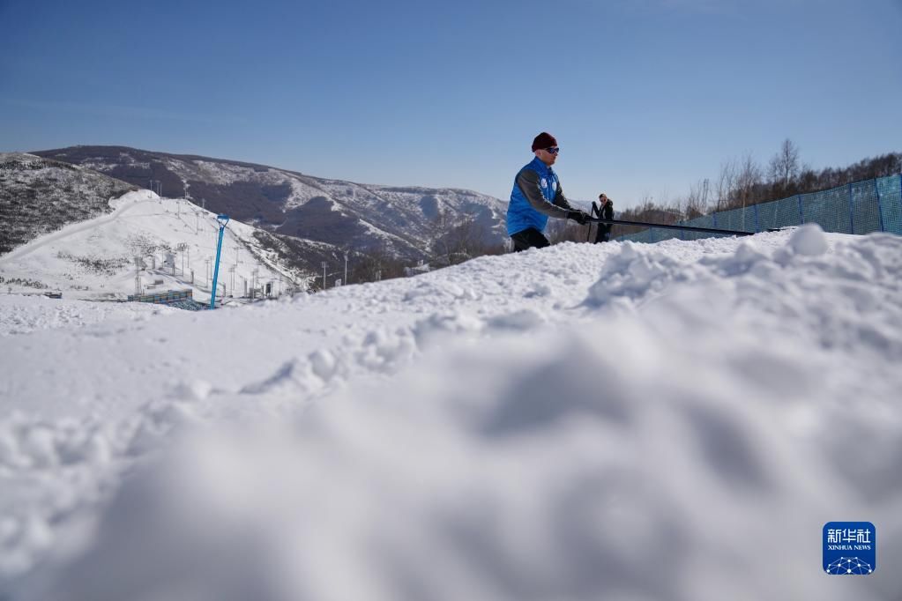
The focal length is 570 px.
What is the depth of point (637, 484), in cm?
228.5
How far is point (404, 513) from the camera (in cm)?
224.6
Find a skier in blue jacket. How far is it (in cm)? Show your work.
Pixel: (539, 197)
Edge pixels: (531, 247), (549, 133)
Span in the image = sqrt((549 - 531)^2 + (247 - 133)^2) = 115 px
Real span ≈ 89.0 cm
Depth = focal length * real span / span in the image = 570 * 89.0 / 115 = 441.1 cm
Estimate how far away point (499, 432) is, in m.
2.38
